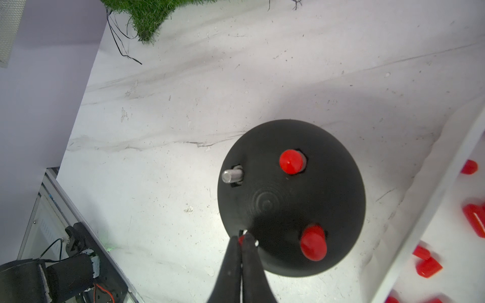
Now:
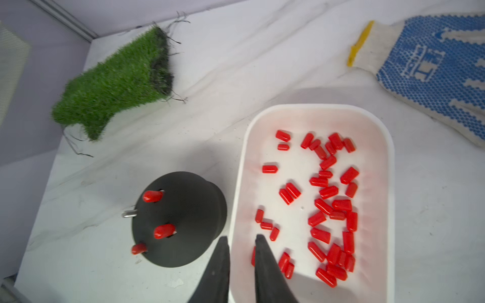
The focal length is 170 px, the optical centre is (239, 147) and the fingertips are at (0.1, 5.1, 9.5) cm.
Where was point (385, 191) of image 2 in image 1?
out of view
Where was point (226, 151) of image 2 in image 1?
[360, 107]
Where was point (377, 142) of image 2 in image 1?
out of view
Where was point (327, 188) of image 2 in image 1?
out of view
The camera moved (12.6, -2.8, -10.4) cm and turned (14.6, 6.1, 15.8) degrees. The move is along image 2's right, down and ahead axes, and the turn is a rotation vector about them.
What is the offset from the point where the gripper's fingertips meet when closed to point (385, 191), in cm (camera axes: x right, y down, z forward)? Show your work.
Match in image 1: out of view, so can't triangulate
Depth ≈ 17.3 cm
Right of the camera ≈ 14.8 cm
Down from the camera ≈ 4.1 cm
Offset = (right, down, depth) - fingertips = (14.8, 4.1, 17.3) - (0.1, 5.1, 9.5) = (14.7, -1.0, 7.8) cm
If I closed now, would that point be between the fingertips? no
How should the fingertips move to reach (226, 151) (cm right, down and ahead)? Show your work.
Match in image 1: (360, 107)
Lens distortion: small
Corrected for the turn = (360, 107) rotated by (-14.6, -6.1, -15.8) degrees = (322, 126)
Parallax in x = 322 - 226 = 96 px
Pixels from centre = 322 - 239 = 83 px
Depth = (focal length × move right - pixels from centre × move ahead) / parallax = (170 × 12.6 - 83 × (-10.4)) / 96 = (2142 - (-863.2)) / 96 = 3005.2 / 96 = 31.3 cm
Right of the camera = (x - centre x) × depth / focal length = (226 - 239) × 31.3 / 170 = -2.4 cm
Down from the camera = (y - centre y) × depth / focal length = (151 - 147) × 31.3 / 170 = 0.7 cm
Offset = (right, down, depth) - fingertips = (-2.4, 0.7, 31.3) - (0.1, 5.1, 9.5) = (-2.5, -4.4, 21.8) cm
If I closed now, would that point be between the fingertips? no
